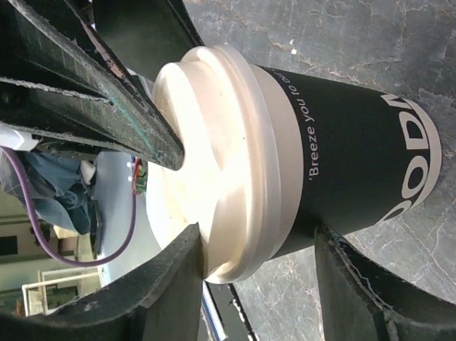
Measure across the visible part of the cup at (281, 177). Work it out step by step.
Real size ~ 6.9 cm
Endpoints: (255, 269), (311, 77)
Size in the image = sqrt((311 - 255)**2 + (269 - 77)**2) = 200 px
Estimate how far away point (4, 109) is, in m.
0.160
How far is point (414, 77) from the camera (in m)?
0.199
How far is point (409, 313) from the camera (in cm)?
6.8
